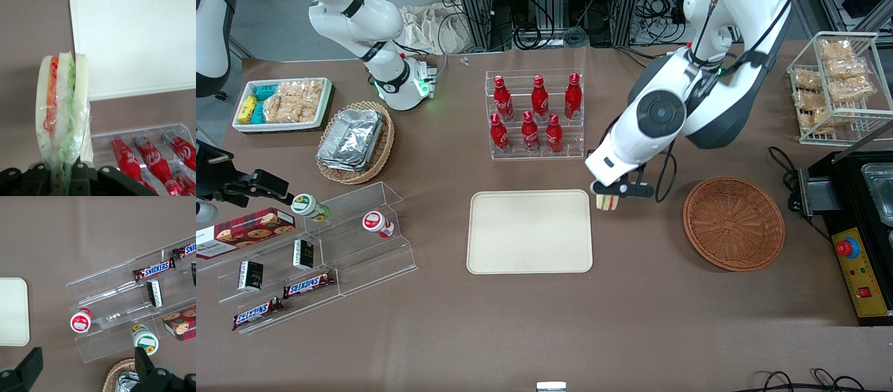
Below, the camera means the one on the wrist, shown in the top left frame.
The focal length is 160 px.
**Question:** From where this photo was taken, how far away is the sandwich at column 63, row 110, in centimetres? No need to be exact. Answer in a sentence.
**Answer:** In this image, the depth of the sandwich at column 63, row 110 is roughly 12 centimetres.

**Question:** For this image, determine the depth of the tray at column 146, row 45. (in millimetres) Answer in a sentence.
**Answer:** The camera is separated from the tray at column 146, row 45 by 412 millimetres.

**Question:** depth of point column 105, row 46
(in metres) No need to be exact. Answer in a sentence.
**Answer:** The depth of point column 105, row 46 is 0.39 metres.

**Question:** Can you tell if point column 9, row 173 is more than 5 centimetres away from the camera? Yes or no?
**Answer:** Yes.

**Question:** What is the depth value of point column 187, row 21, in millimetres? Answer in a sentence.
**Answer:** The camera sees point column 187, row 21 at a depth of 408 millimetres.

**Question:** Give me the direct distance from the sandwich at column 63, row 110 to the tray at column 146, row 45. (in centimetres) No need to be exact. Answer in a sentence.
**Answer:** The straight-line distance between the sandwich at column 63, row 110 and the tray at column 146, row 45 is 36 centimetres.

